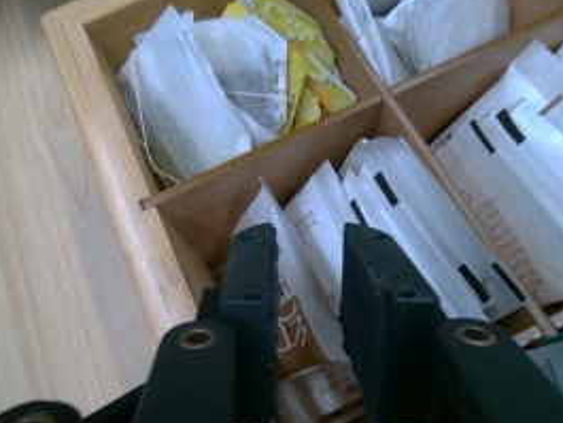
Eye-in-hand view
Please give distance of the white tea bag at (300,264) from point (368,179).
Options: 30 mm | 14 mm
30 mm
Is it the case that point (368,179) is closer to the camera than point (502,271)?
Options: No | Yes
No
Determine whether point (309,9) is positioned at a distance of less than 200 mm from the camera.
Options: Yes | No
Yes
